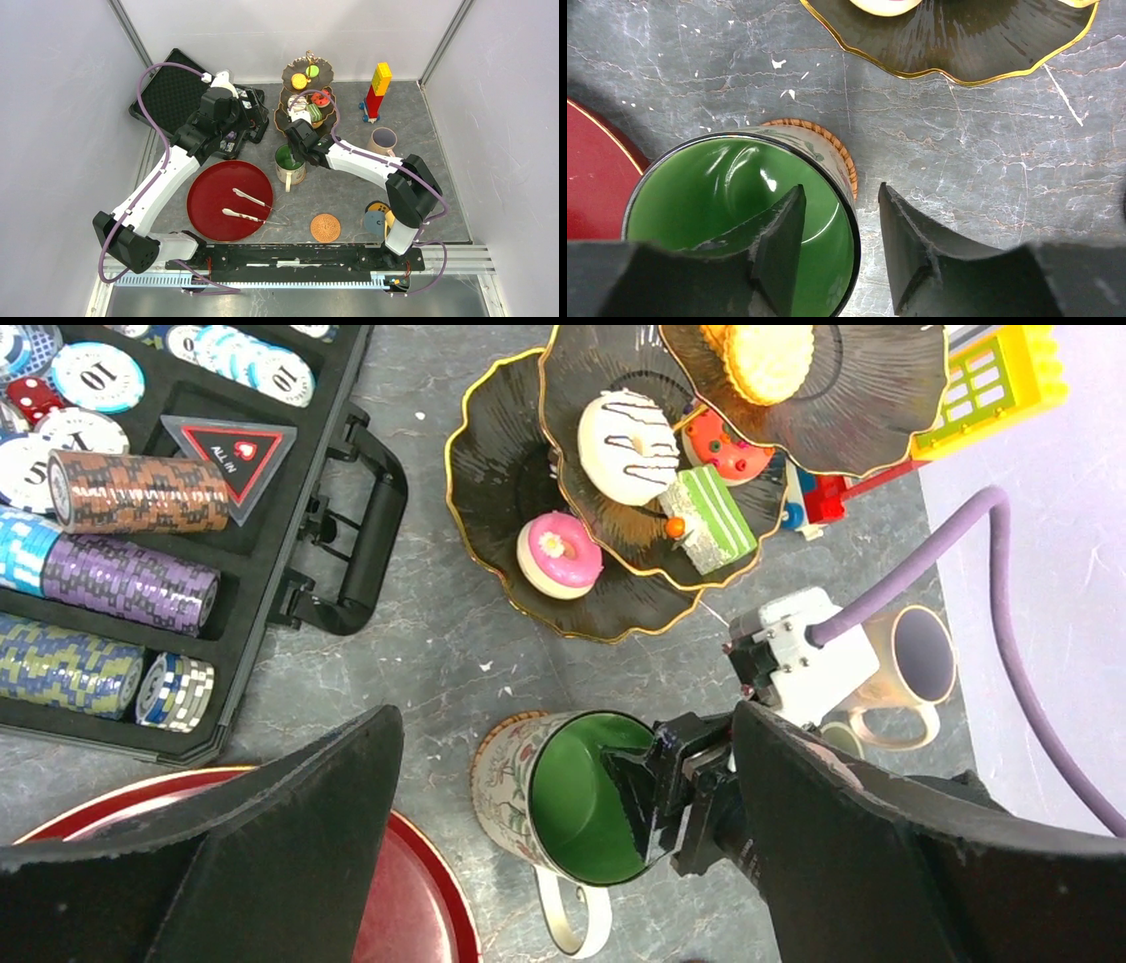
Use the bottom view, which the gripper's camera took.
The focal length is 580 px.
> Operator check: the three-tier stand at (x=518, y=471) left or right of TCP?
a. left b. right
a
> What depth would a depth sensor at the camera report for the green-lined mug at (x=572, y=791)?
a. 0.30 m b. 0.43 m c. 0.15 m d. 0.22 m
b
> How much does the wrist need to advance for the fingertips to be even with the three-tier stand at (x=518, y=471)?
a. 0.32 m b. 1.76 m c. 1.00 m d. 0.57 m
a
